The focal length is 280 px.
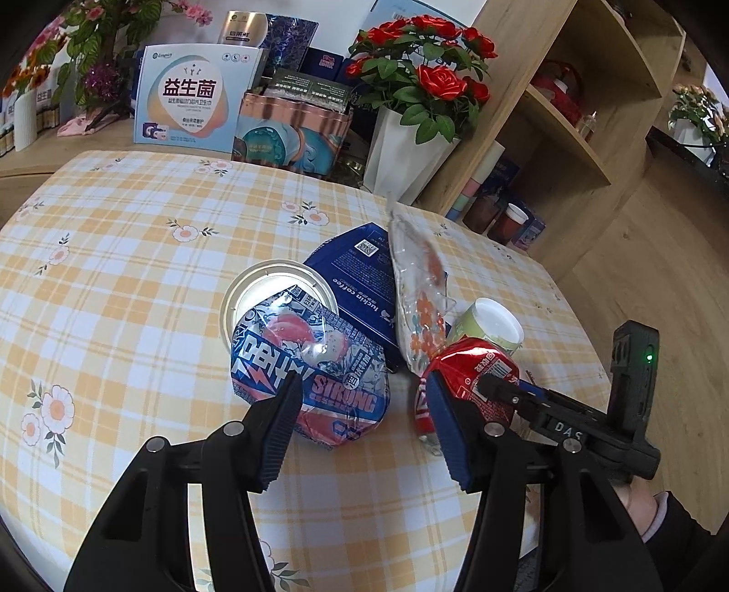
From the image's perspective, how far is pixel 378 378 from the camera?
202 mm

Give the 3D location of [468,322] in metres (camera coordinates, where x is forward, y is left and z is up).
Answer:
(0.281, -0.111, -0.021)

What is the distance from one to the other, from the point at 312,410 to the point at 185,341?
0.12 metres

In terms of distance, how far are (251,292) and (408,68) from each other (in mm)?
421

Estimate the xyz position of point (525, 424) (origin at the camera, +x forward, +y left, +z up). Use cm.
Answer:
(25.5, -18.3, -13.7)

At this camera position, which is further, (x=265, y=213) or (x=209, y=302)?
(x=265, y=213)

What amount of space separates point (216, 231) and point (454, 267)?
349mm

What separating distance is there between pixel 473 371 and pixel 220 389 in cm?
20.0

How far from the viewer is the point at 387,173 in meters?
0.51

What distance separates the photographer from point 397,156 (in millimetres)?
478

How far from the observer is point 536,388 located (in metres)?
0.22

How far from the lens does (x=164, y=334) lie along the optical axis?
0.18 metres

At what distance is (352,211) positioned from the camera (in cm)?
42.2

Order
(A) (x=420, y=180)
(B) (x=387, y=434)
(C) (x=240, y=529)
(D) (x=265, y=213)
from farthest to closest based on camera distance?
1. (A) (x=420, y=180)
2. (D) (x=265, y=213)
3. (B) (x=387, y=434)
4. (C) (x=240, y=529)

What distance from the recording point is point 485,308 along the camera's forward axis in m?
0.29

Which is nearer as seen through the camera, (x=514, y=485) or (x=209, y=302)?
(x=514, y=485)

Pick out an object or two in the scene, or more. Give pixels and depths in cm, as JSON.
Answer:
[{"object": "blue coffee box", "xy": [360, 277], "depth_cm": 26.0}, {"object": "checked tablecloth", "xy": [137, 283], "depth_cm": 19.8}, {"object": "rose vase", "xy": [405, 145], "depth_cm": 45.4}, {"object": "round foil lid", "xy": [268, 292], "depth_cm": 19.3}]

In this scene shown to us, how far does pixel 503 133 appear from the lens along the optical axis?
27.66 inches
